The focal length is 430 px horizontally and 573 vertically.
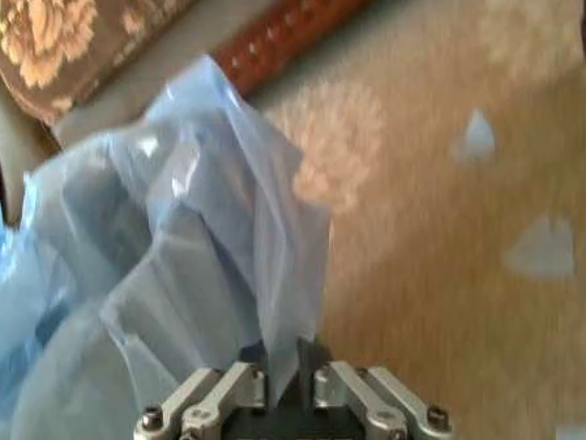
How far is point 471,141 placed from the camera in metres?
0.548

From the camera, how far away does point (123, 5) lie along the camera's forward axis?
69.7 centimetres

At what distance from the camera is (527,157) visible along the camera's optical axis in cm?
48.9

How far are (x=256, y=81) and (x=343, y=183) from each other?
0.307m

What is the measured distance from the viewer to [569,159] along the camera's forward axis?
0.457m

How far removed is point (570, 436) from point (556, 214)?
170 millimetres

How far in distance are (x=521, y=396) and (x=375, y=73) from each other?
525mm

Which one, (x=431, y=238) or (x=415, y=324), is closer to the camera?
(x=415, y=324)

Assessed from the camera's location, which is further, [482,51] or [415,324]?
[482,51]

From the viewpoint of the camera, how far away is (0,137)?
0.847 meters

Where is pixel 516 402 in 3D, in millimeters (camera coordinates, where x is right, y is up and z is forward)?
(177, -109, 352)

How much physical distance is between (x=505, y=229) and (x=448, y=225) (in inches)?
2.35

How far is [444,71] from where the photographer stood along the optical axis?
66.8cm

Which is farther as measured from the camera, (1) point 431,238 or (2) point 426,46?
(2) point 426,46

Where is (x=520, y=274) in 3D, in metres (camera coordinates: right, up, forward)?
(0.211, -0.038, 0.413)

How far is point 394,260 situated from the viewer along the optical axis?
0.504m

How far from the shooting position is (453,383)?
38.8 centimetres

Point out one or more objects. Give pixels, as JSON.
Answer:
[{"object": "bag", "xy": [161, 276]}]
